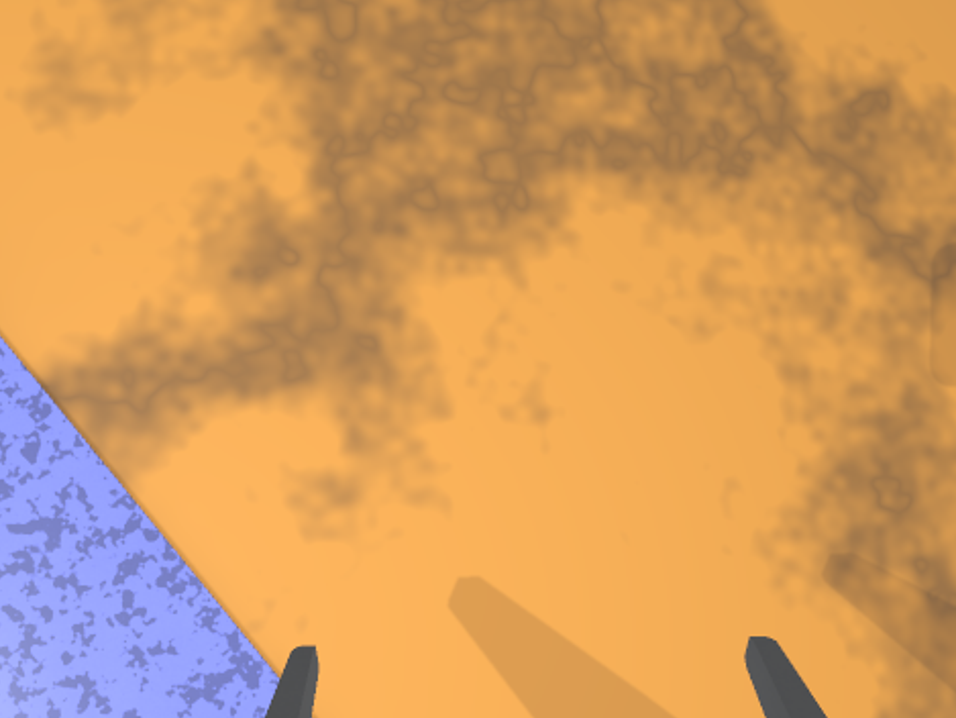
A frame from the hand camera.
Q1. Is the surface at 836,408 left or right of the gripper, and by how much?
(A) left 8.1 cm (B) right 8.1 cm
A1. B

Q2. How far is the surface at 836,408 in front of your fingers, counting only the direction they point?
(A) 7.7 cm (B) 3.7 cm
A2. A

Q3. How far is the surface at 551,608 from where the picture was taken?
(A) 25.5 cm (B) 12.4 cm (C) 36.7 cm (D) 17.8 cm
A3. D

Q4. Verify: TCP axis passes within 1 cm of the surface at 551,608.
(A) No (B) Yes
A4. A

